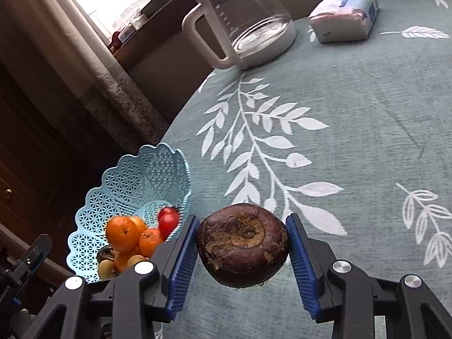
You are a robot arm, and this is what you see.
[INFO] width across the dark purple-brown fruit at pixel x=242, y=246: 1.6 inches
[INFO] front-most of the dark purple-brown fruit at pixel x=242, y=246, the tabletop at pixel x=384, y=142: the dark purple-brown fruit
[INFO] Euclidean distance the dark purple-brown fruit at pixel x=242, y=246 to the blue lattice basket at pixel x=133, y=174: 11.8 inches
